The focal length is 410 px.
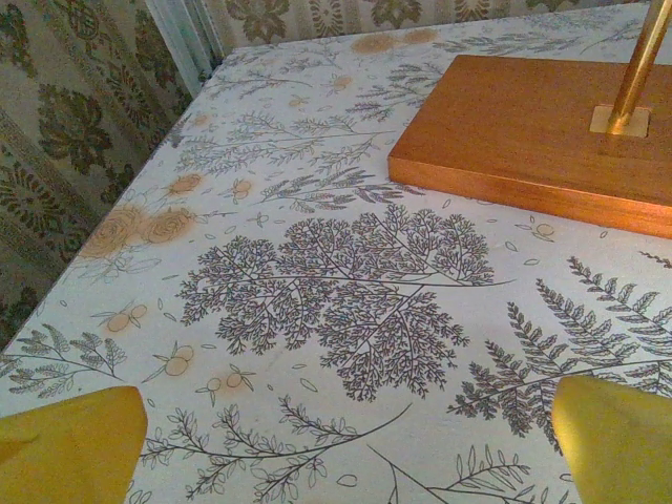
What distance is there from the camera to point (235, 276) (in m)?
0.212

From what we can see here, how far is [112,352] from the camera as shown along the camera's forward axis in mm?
195

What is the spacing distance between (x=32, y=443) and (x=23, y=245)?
281mm

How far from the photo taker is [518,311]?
0.555 feet

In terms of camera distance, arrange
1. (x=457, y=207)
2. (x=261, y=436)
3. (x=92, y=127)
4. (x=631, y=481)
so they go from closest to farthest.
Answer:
1. (x=631, y=481)
2. (x=261, y=436)
3. (x=457, y=207)
4. (x=92, y=127)

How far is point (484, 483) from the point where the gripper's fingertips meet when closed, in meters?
0.072

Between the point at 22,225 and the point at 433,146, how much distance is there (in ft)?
0.934

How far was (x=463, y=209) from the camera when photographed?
0.212 metres

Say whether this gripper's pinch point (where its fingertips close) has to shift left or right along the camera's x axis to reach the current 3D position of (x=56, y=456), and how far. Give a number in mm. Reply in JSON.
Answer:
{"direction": "left", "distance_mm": 50}

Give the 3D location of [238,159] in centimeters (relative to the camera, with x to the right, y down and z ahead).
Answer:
(-7.0, -6.5, 28.2)

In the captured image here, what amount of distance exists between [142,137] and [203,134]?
11.8cm

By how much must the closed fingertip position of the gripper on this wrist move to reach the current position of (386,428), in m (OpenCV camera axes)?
(0.016, 0.030, 0.055)

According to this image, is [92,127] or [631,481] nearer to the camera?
[631,481]

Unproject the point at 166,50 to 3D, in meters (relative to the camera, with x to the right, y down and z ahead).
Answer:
(-0.178, -0.208, 0.417)

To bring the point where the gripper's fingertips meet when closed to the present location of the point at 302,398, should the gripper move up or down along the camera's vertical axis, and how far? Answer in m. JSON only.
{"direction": "down", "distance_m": 0.024}

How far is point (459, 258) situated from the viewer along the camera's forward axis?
0.193 meters

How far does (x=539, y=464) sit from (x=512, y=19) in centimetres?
34.8

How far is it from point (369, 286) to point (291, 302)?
0.038 metres

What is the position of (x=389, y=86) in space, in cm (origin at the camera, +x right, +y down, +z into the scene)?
(3.7, -12.5, 30.7)

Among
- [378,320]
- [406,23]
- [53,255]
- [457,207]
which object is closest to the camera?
[378,320]

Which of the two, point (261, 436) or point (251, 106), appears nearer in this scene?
point (261, 436)

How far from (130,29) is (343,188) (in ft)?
0.949

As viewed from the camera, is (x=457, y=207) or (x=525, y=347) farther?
(x=457, y=207)

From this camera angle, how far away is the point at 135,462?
9.2cm

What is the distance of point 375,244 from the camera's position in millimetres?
208

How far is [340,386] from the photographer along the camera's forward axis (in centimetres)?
16.3

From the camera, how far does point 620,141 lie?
199 millimetres
